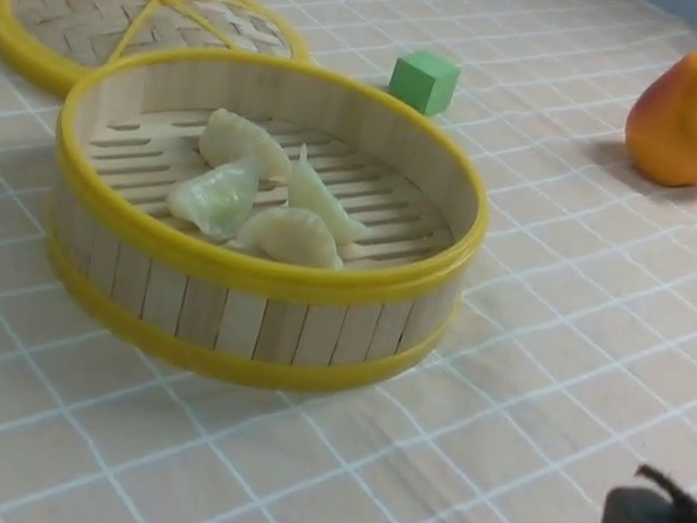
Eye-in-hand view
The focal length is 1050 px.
At what distance from the camera does the spot at [267, 509] appear?
0.43 metres
the spot at [147, 28] vs the spot at [582, 75], which is further away
the spot at [582, 75]
Tell me the depth offset from the spot at [336, 442] to the spot at [43, 179].
0.11 metres
